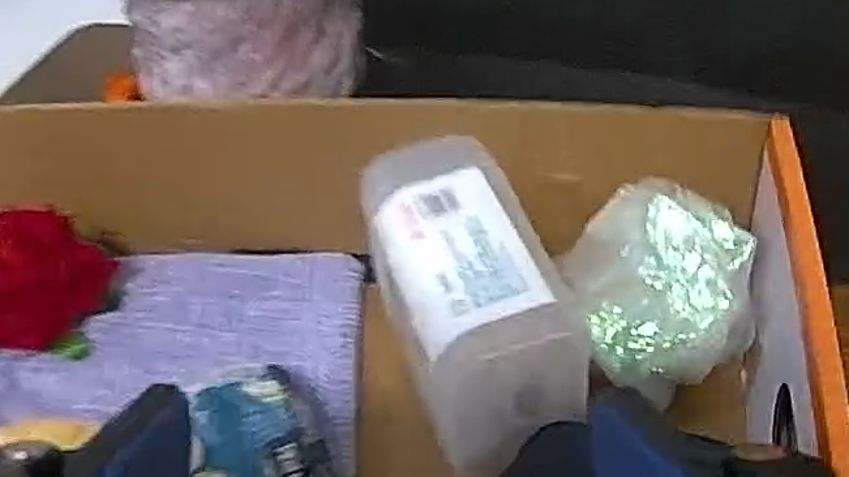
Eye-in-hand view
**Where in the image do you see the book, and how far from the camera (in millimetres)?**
Not in the image.

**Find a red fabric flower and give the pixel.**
(24, 280)

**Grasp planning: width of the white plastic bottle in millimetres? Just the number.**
43

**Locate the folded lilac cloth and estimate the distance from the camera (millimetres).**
(213, 332), 313 millimeters

